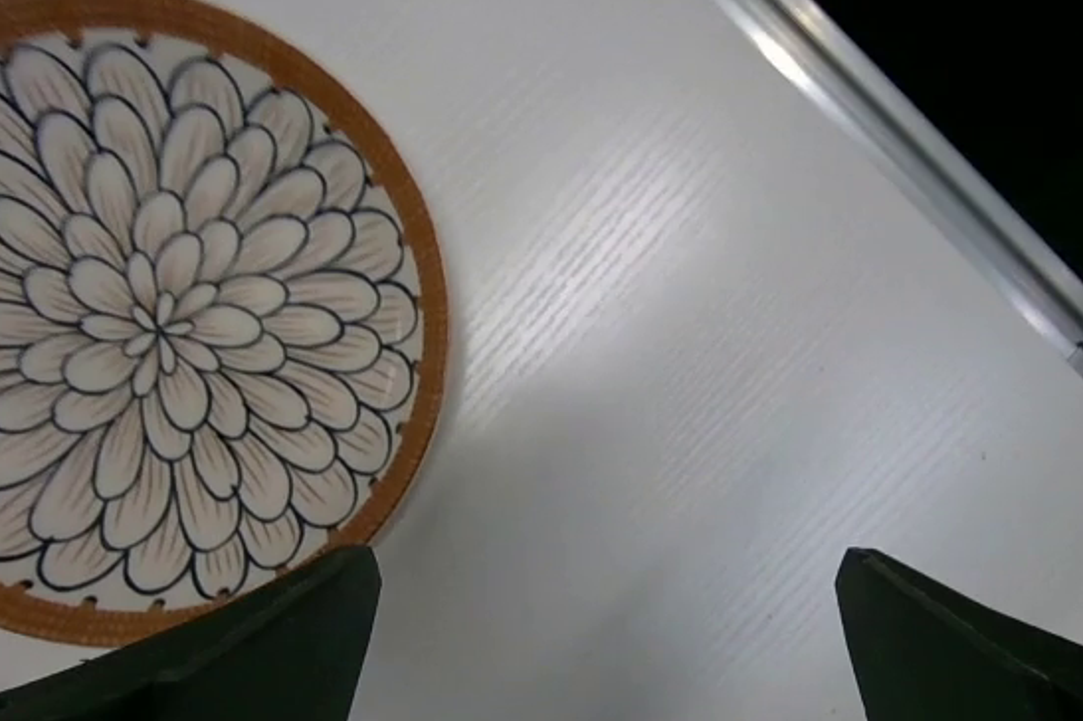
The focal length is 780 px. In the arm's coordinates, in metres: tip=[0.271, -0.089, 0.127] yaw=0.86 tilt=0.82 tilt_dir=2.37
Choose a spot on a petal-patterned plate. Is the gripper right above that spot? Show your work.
Petal-patterned plate: at (206, 290)
Going straight down, the gripper lands at: (581, 497)
Offset right in the picture ≈ -0.131 m
Offset up in the picture ≈ 0.075 m
Picture right, in the arm's axes = (cos(yaw), sin(yaw)) = (cos(0.86), sin(0.86)) = (0.652, 0.758)
Picture up, in the arm's axes = (-sin(yaw), cos(yaw)) = (-0.758, 0.652)
Move = offset right × picture right + offset up × picture up = -0.131 × (0.652, 0.758) + 0.075 × (-0.758, 0.652) = (-0.142, -0.050) m
Target = tip + move = (0.271, -0.089) + (-0.142, -0.050) = (0.129, -0.139) m
Length of the move = √((-0.142)² + (-0.050)²) = 0.151 m
Lined up (within 0.02 m)? 0.151 ≥ 0.02, so no
